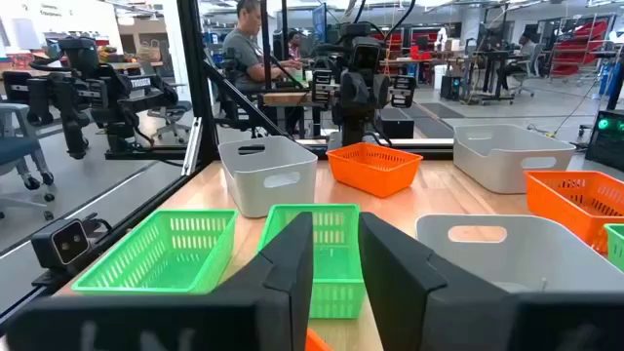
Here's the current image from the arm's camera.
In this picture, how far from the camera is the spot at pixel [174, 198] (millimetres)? around 583mm
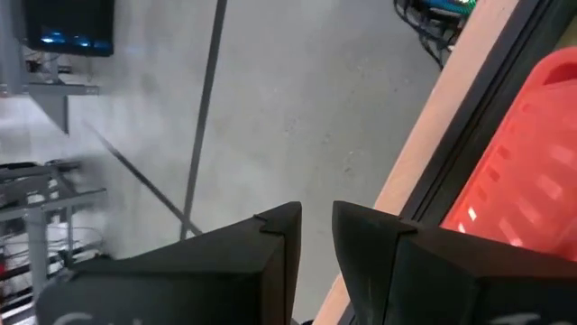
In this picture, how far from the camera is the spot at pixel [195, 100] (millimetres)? around 1508mm
